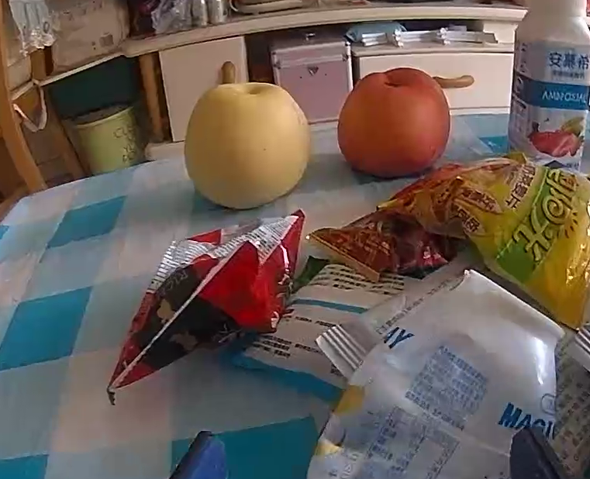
The camera is separated from the blue checked tablecloth near column 25, row 427 by eighteen centimetres.
The estimated depth of the red wrapper near column 219, row 288 from the camera is sixteen centimetres.
The distance between the camera and the yellow snack bag near column 538, row 225 comes out to sixteen centimetres.
The z-distance from the camera to the upright yogurt bottle near column 553, row 78 is twenty-six centimetres.
